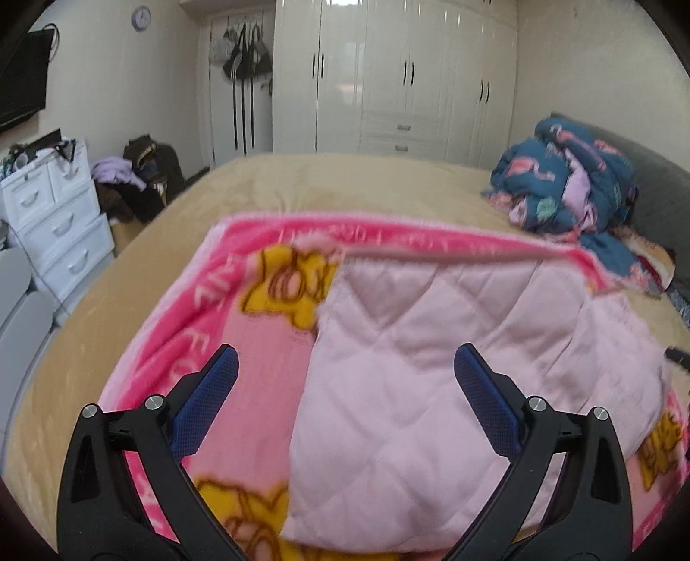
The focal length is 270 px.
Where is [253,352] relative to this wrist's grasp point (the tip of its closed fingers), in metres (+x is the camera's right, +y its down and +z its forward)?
(-0.113, 0.062, 0.175)

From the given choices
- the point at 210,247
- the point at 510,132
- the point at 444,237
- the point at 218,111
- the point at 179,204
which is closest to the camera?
the point at 210,247

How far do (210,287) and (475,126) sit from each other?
9.023 feet

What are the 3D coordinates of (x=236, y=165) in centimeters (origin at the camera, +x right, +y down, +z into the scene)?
(-51.5, -52.0, 112.1)

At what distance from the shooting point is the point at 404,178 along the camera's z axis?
3.466ft

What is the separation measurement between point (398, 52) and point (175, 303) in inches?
98.95

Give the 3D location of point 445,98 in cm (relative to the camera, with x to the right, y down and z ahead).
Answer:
(94.3, -164.6, 195.6)

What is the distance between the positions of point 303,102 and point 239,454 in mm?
2436

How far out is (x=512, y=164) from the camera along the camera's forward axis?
88.0 cm

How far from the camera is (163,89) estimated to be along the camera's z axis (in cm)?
153.3

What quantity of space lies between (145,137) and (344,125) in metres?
1.693

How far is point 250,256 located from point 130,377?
0.877 ft

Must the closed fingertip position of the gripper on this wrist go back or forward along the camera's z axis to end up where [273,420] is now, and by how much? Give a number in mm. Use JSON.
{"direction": "forward", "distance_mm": 107}

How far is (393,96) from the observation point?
196.0cm

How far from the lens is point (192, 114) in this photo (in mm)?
2205

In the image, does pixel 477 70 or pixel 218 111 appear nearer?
pixel 477 70

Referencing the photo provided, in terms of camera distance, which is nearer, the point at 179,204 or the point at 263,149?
the point at 179,204

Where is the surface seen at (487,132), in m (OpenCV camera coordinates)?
(1.456, -1.449, 2.145)

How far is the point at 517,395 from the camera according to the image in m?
0.067

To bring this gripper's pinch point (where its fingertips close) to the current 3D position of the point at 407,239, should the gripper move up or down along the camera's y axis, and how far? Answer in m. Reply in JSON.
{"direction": "up", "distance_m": 0.109}

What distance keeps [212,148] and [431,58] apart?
2.552 meters

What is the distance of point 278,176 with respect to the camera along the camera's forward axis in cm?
96.0

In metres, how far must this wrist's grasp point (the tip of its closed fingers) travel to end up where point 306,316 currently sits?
0.242

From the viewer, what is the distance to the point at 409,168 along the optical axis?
48.26 inches

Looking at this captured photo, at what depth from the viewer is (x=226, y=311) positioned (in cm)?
35.3

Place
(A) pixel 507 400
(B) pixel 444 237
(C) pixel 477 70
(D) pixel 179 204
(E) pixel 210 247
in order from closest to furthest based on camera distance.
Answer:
(A) pixel 507 400
(E) pixel 210 247
(B) pixel 444 237
(D) pixel 179 204
(C) pixel 477 70

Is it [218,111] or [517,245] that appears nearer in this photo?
[517,245]
